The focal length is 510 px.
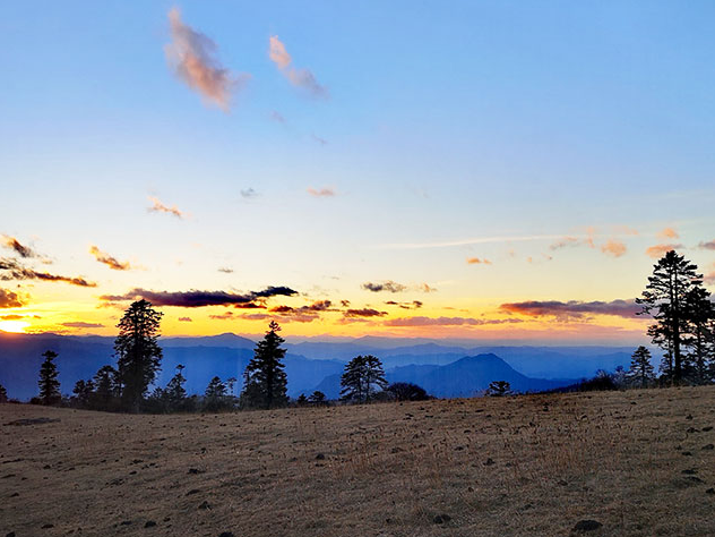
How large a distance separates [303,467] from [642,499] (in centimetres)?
988

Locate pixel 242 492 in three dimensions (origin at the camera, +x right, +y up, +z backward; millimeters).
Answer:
(-3319, -6471, -14732)

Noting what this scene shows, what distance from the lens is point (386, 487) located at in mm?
13574

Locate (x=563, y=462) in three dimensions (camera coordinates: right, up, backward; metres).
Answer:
(5.41, -5.11, -13.49)

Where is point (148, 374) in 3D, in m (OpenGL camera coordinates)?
(-29.05, -14.83, -71.02)

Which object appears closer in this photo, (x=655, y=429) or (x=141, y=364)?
(x=655, y=429)

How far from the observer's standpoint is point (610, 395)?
25.4 meters

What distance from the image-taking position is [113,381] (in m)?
71.3

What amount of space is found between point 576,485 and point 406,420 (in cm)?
1202

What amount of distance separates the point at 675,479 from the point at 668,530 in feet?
9.34

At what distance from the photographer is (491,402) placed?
89.0ft

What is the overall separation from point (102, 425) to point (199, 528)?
22.6 meters

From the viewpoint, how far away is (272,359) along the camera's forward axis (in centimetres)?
6794

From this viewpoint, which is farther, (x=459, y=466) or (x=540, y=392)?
(x=540, y=392)

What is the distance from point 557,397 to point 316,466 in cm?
1581

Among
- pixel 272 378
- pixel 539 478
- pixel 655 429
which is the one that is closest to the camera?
pixel 539 478

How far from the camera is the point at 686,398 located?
857 inches

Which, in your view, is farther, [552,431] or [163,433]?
[163,433]

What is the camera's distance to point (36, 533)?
13.4 meters

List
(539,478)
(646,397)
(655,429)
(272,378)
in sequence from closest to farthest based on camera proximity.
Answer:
(539,478) → (655,429) → (646,397) → (272,378)

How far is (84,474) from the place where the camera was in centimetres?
1927

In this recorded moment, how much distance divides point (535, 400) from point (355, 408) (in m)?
10.2

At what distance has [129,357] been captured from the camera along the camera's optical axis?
70021mm
